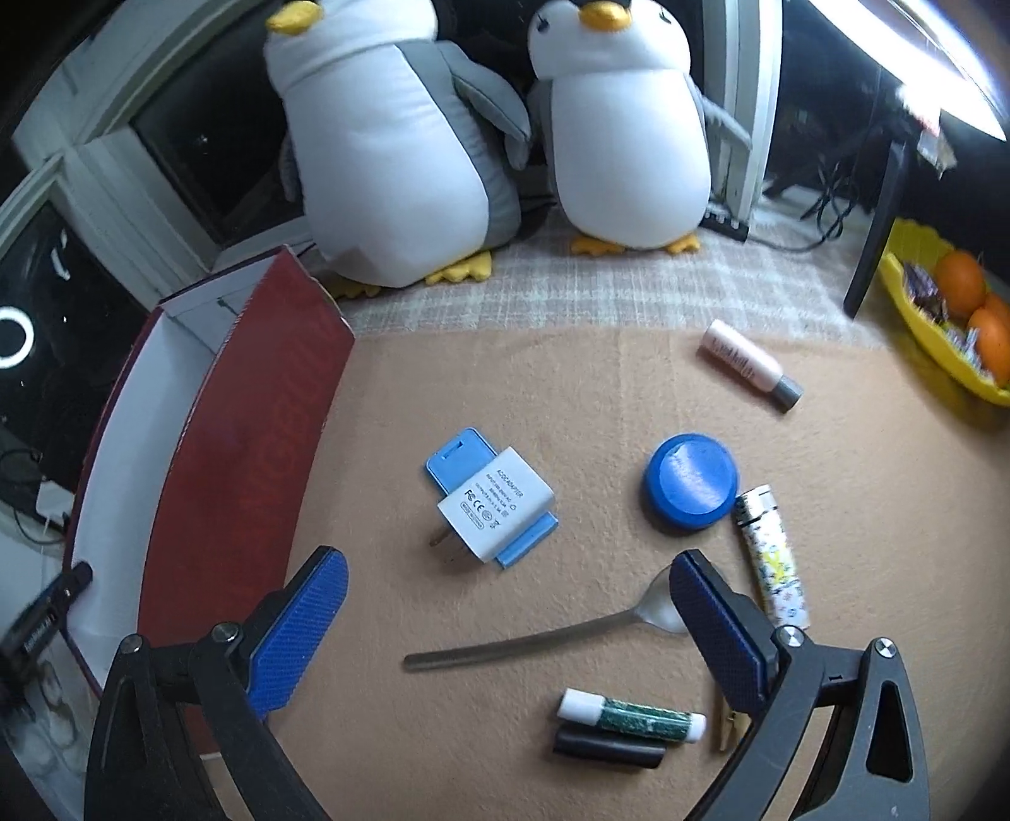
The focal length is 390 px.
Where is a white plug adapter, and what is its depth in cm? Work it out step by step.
Location: (503, 497)
Edge pixels: (459, 536), (533, 470)
Size in the image = sqrt((533 - 459)^2 + (536 - 470)^2) = 99 px
Physical size ≈ 4.5 cm
Depth = focal length * physical size / size in the image = 390 * 4.5 / 99 = 17.7 cm
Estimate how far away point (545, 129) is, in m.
0.20
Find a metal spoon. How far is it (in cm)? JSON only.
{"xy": [654, 608], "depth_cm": 16.0}
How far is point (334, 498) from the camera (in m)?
0.22
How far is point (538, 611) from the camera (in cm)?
17.5
